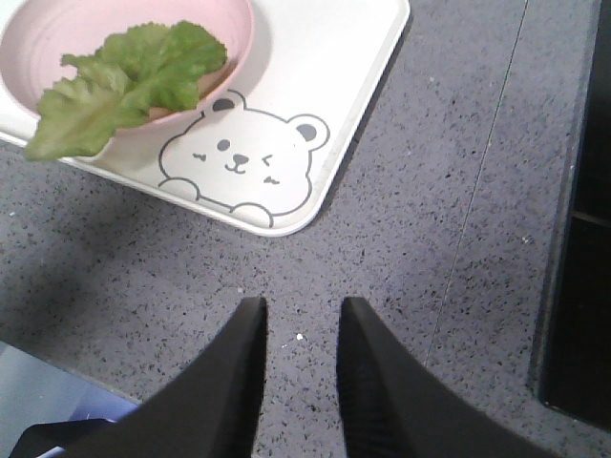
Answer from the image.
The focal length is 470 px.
Please give distance of the leaf at pixel (125, 72) from the black panel at pixel (587, 191). A rough figure will do.
314 mm
How far is it from pixel (283, 286) over to the tray at pixel (334, 57)? A rough figure will do.
189 mm
Is the tray at pixel (334, 57) nearer the camera than the black panel at pixel (587, 191) is? Reply YES or NO.
NO
How far off is pixel (426, 232) from whoever took this picture? A rough figure will do.
293 mm
is pixel (263, 160) further away than 210 mm from cam
Reply YES or NO.
YES
